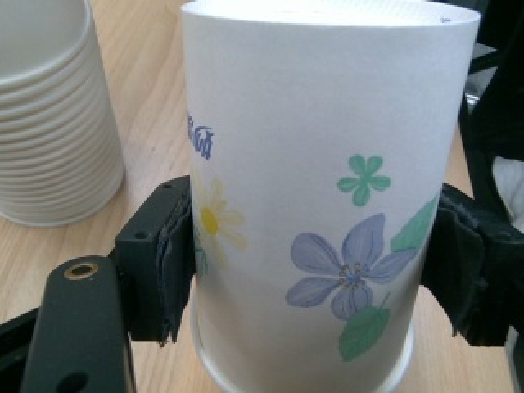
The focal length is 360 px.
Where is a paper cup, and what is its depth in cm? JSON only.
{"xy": [326, 79], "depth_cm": 4.6}
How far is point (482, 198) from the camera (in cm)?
27.3
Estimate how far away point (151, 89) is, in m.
0.25
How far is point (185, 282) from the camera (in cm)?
7.7
